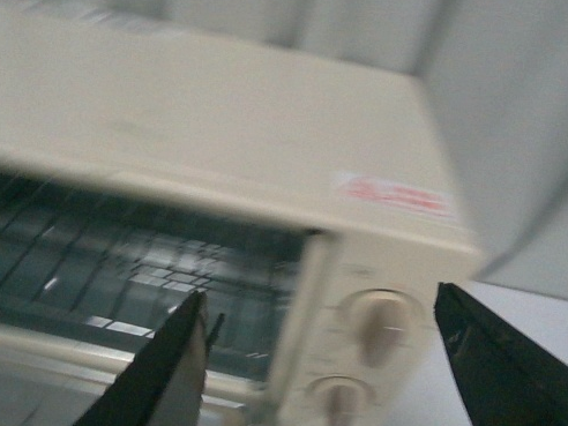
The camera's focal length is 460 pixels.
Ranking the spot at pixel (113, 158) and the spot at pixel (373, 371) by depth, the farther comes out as the spot at pixel (373, 371).
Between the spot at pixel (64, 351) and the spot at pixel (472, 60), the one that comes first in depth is the spot at pixel (64, 351).
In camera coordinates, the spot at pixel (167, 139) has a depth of 22.1 centimetres.
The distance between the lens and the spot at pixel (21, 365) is 29.9 centimetres.
